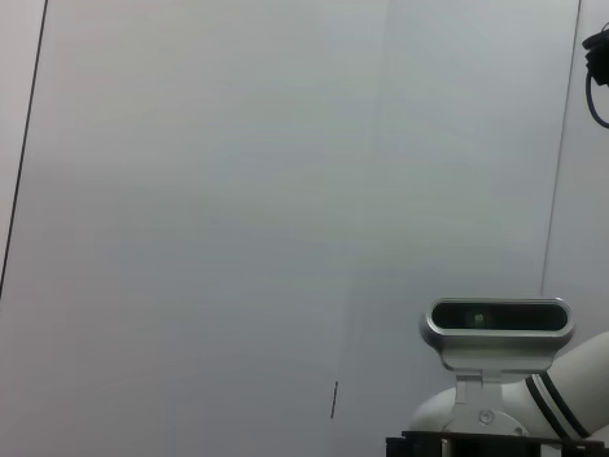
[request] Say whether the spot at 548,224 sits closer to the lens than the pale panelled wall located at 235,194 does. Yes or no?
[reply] no
